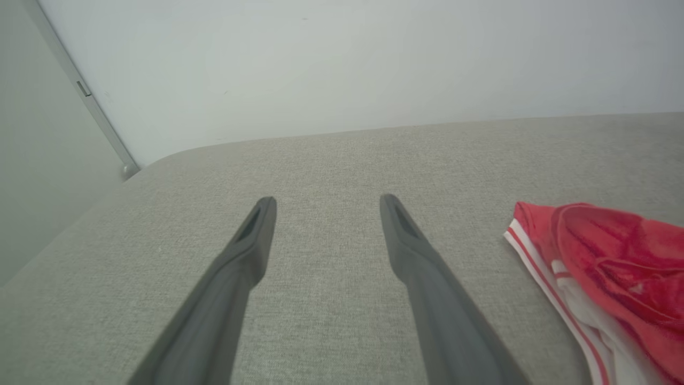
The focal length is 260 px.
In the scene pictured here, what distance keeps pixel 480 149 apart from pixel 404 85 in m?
0.283

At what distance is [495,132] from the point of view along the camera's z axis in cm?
34.7

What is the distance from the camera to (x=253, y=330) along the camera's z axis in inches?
6.53

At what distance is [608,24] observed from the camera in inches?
17.52

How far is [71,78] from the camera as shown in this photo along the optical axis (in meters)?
0.564

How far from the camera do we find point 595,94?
1.691ft

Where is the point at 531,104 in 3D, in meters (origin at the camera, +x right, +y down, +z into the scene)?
(0.399, -0.170, 0.538)

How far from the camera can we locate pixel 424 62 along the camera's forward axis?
0.510 metres

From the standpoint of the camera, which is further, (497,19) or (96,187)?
(96,187)

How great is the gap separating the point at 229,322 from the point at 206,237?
20.1 centimetres

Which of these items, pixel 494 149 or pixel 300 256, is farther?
pixel 494 149

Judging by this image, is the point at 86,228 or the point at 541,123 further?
the point at 541,123

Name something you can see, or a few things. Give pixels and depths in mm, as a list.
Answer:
- pale wall [321,64]: 528 mm

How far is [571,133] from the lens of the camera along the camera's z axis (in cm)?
31.8

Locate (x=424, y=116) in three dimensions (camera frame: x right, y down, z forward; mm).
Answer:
(180, -150, 573)

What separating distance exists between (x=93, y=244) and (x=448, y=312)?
0.351 m

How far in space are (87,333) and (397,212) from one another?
0.796 ft

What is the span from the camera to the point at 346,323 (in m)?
0.162
